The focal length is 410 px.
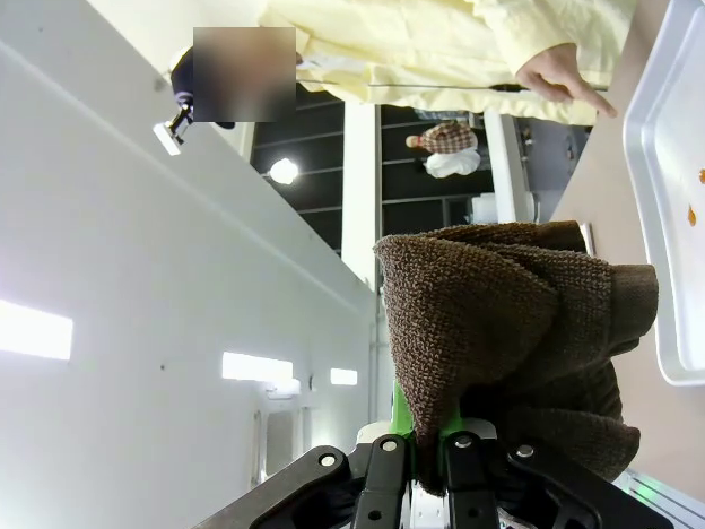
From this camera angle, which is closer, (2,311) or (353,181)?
(2,311)

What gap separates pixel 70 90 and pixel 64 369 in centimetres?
126.4

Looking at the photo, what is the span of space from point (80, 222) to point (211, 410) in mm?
1411

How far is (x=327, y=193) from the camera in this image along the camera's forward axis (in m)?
7.036

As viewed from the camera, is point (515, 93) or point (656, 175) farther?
point (515, 93)

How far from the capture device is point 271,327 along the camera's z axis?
3247 millimetres

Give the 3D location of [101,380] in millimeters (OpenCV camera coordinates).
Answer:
(-1151, 525, 1596)

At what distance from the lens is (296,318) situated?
145.36 inches

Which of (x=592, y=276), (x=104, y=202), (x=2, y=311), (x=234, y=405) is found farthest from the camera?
(x=234, y=405)

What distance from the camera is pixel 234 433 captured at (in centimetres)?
255.2

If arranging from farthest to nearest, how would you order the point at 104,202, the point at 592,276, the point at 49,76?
1. the point at 104,202
2. the point at 49,76
3. the point at 592,276

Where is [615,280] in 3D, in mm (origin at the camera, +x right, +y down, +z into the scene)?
(84, 5, 114)

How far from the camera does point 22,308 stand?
4.050ft

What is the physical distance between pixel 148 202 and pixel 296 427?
2.339 metres

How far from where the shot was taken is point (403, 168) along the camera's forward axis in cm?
736.7

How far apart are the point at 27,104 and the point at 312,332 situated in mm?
3212

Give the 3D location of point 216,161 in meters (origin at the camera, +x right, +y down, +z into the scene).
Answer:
(-0.924, -0.709, 2.653)

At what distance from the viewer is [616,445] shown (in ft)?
0.378

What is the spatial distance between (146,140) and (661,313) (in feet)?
7.605

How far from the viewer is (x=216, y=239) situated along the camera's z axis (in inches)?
102.97

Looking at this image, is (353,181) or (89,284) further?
(353,181)

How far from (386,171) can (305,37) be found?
22.635 ft

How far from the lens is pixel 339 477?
94 mm
